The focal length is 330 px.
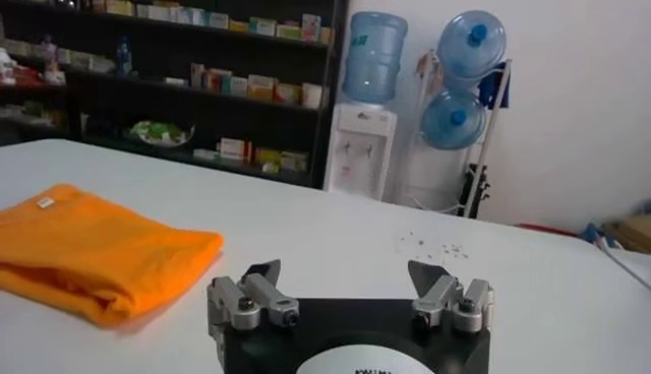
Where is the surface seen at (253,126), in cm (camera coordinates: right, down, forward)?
(-45.4, -37.2, 200.1)

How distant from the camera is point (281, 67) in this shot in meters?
1.892

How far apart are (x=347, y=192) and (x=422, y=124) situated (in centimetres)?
49.4

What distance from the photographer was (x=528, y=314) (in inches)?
15.69

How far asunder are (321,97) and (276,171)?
1.563 ft

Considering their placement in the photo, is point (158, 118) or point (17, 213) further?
point (158, 118)

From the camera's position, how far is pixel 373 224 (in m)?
0.581

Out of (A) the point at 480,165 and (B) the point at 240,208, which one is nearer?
(B) the point at 240,208

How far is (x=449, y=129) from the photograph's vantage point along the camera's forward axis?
144.6 cm

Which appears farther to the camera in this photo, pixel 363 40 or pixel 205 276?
pixel 363 40

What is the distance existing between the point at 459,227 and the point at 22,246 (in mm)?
633

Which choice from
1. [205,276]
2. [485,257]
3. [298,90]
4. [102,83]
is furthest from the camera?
[102,83]

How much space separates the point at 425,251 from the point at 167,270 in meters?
0.360

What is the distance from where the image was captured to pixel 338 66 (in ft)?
5.947

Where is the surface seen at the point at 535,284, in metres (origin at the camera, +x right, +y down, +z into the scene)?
(0.291, 0.135, 0.466)

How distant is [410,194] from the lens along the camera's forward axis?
2.007 m

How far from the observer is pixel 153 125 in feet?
6.262

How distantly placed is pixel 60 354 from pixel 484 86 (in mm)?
1662

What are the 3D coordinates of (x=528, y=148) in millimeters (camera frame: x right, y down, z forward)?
(1100, -219, 1830)

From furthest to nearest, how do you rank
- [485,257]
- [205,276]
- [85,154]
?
[85,154], [485,257], [205,276]

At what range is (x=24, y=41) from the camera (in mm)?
2111

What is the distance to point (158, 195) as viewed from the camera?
1.875 ft

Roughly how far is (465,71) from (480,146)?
0.553m
